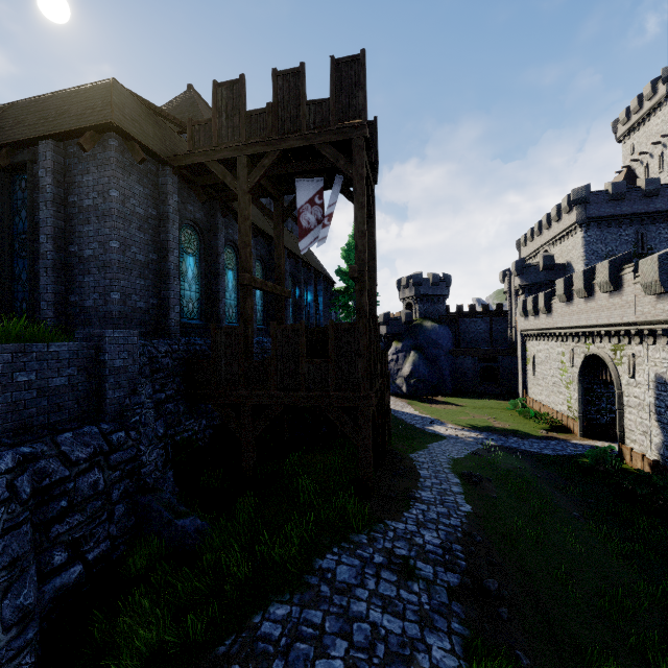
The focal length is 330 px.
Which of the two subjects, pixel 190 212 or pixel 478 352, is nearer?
pixel 190 212

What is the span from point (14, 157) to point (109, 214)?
3700mm

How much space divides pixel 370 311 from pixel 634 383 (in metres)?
17.6

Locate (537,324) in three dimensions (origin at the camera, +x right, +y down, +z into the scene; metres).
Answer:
(19.83, -0.97, 32.62)

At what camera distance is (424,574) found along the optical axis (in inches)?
269

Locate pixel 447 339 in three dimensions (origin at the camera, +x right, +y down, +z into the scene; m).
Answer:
(16.19, 0.82, 47.75)

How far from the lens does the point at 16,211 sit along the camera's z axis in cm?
1061

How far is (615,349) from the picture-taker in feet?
68.8

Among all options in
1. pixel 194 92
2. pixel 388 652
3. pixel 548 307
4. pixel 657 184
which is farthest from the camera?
pixel 657 184

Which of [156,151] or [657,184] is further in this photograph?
[657,184]

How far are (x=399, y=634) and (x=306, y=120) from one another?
12.7 metres

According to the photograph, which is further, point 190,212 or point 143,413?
point 190,212

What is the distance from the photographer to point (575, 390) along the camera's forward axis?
26.2m

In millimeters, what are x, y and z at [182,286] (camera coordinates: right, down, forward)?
(-5751, -1798, 12648)

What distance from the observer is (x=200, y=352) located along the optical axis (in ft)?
41.1

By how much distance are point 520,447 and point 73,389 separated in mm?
25447

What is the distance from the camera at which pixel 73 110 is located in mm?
10461

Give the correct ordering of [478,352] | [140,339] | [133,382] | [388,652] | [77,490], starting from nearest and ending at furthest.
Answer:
[388,652]
[77,490]
[133,382]
[140,339]
[478,352]

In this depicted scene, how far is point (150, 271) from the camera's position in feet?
36.2

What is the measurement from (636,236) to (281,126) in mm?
42034

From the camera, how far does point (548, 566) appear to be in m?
9.14

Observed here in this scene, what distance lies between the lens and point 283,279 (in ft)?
45.0

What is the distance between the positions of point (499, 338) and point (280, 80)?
50485 millimetres
